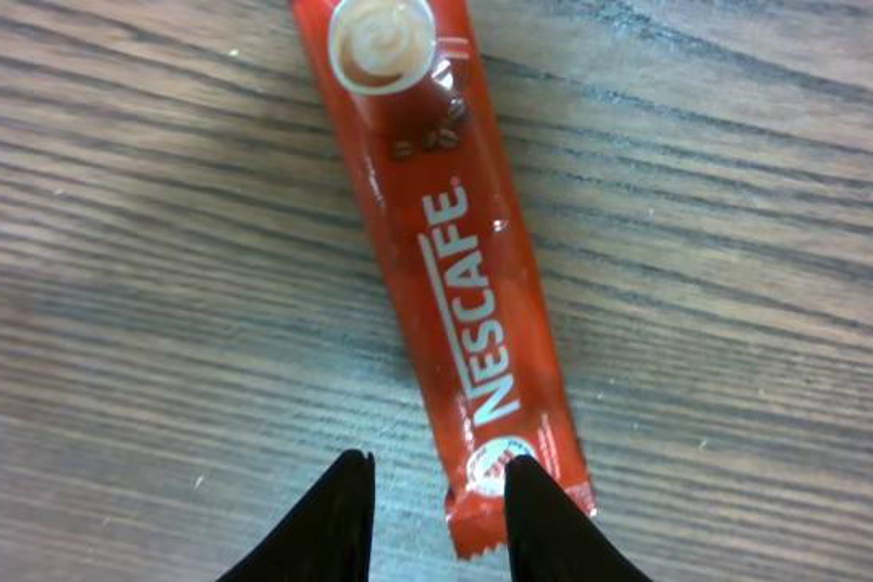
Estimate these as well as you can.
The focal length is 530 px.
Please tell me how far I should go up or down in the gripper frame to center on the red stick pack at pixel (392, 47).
0.071 m up.

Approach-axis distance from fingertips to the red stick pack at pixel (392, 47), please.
About 0.021 m.

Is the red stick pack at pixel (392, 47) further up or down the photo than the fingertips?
Up.

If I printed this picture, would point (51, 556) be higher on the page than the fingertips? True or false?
False.

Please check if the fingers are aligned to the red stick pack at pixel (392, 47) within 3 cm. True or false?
false

